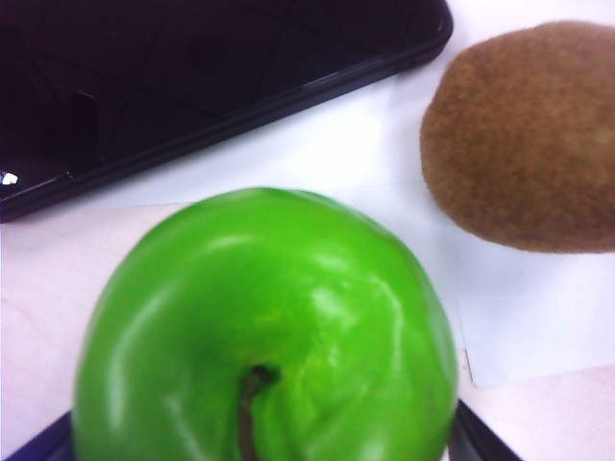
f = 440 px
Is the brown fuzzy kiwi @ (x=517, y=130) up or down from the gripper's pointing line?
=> Up
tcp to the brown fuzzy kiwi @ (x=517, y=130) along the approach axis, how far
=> 3.3cm
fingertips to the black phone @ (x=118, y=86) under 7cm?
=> No
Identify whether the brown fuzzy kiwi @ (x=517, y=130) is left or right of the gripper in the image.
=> Right
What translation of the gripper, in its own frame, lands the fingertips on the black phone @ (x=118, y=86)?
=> Left by 5.5cm, up by 4.7cm, forward by 8.0cm
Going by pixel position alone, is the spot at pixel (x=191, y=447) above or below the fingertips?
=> Below
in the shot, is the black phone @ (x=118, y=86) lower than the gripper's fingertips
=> No
